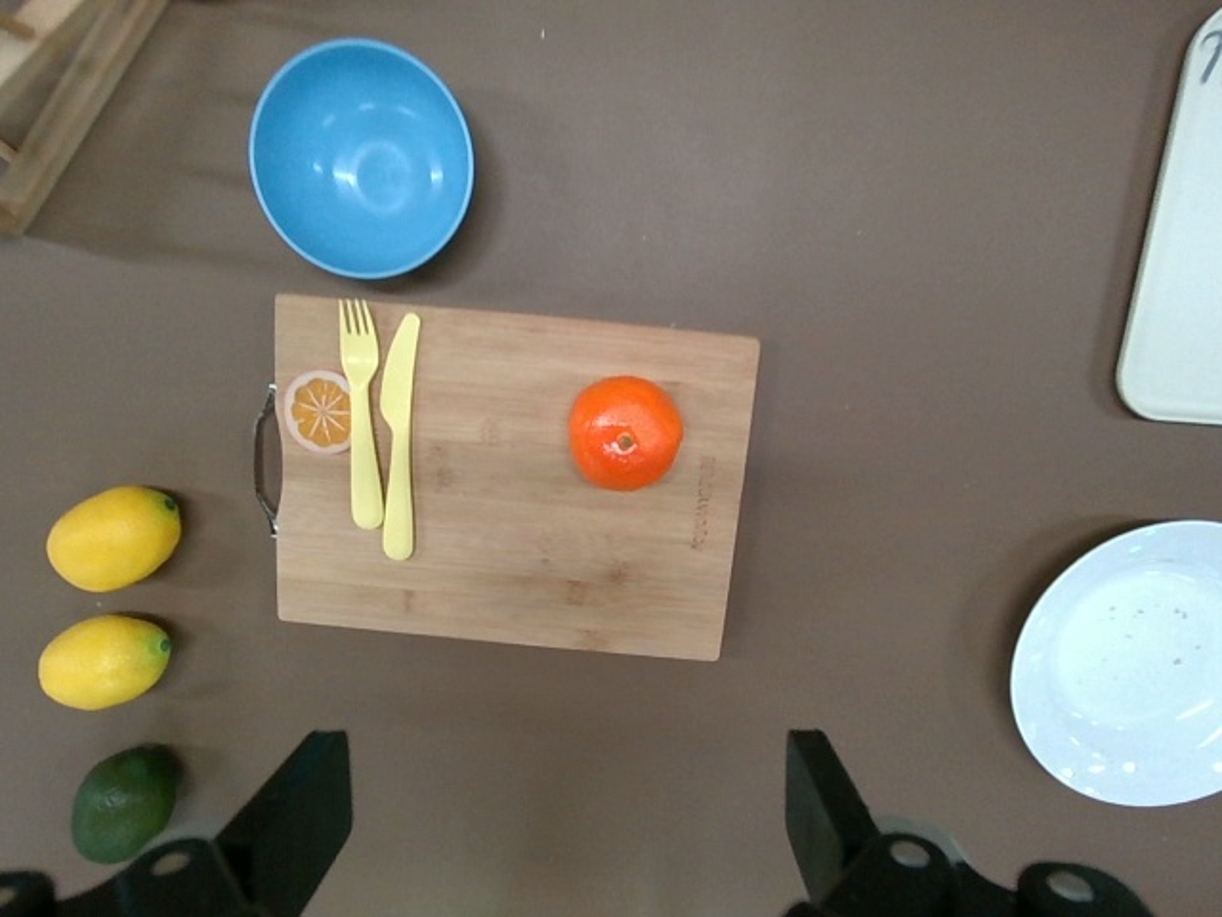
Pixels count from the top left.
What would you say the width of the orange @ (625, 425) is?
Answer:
7.1cm
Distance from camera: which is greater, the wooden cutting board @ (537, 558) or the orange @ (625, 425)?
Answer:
the wooden cutting board
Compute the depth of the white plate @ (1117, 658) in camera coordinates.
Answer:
55.5cm
